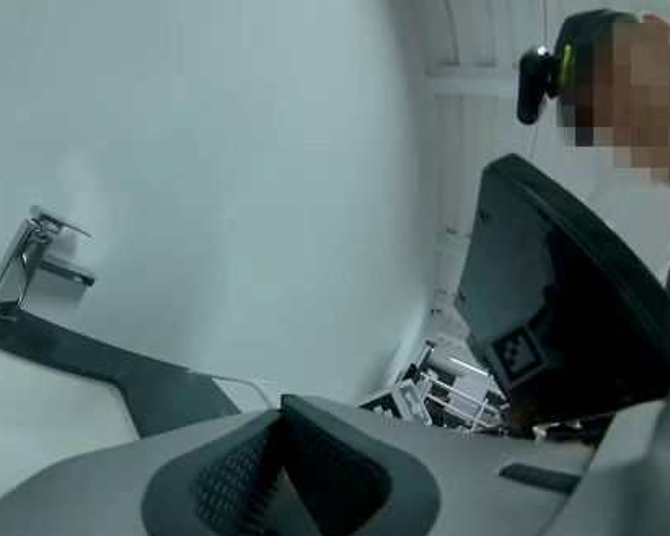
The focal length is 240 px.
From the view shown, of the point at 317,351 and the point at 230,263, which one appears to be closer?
the point at 230,263

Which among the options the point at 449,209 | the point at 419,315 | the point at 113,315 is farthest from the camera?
the point at 419,315

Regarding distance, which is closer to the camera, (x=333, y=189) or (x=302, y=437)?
(x=302, y=437)

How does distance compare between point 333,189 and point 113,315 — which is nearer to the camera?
point 113,315

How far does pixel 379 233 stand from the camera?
1.281m

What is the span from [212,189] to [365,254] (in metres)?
0.864

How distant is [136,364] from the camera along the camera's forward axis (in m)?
0.356

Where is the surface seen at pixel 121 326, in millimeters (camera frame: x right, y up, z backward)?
(-414, -115, -362)

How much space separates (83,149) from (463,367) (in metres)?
6.392

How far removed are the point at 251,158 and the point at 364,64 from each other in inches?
25.39

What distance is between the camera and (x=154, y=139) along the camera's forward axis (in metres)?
0.335

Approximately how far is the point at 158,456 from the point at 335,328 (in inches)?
45.74

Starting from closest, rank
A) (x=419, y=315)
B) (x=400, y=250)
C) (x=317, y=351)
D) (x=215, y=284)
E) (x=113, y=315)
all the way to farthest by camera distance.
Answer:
(x=113, y=315) < (x=215, y=284) < (x=317, y=351) < (x=400, y=250) < (x=419, y=315)

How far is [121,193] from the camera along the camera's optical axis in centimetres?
31.4

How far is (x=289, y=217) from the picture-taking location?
0.694 m

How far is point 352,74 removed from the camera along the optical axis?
75.4 centimetres

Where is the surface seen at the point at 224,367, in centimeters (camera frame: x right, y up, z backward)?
(-31.6, -29.5, -63.6)

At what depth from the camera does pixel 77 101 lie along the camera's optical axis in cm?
20.8

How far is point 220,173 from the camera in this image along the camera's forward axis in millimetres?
472

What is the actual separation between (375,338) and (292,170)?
4.922 ft

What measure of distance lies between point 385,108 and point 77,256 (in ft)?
3.921

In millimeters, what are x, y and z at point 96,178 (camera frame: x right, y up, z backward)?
(-374, 156, -272)

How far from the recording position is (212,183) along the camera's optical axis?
46.3 cm
